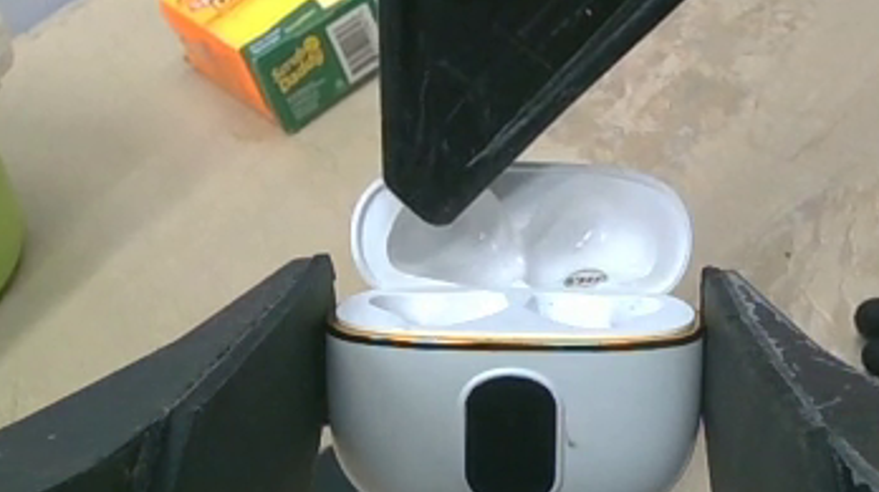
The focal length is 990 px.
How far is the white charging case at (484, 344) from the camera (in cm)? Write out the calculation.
True size ≈ 5.0 cm
Endpoints: (329, 344), (700, 344)
Size in the image = 700 - 329 = 371 px
Depth = focal length × true size / size in the image = 990 × 5.0 / 371 = 13.3 cm
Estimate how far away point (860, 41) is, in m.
0.45
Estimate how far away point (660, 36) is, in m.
0.49
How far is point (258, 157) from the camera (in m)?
0.48
